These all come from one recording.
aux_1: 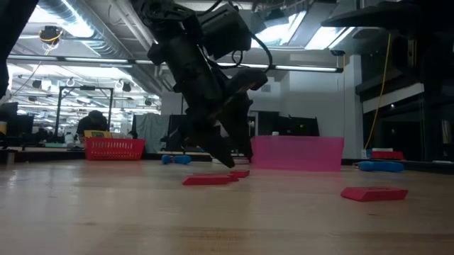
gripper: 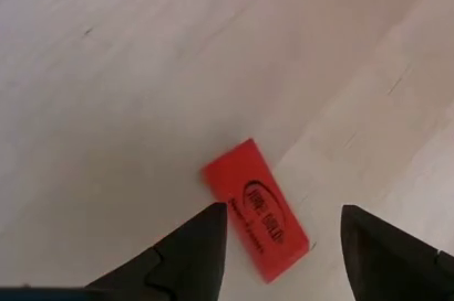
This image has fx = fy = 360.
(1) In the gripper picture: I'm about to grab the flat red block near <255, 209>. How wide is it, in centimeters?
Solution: 1.9 cm
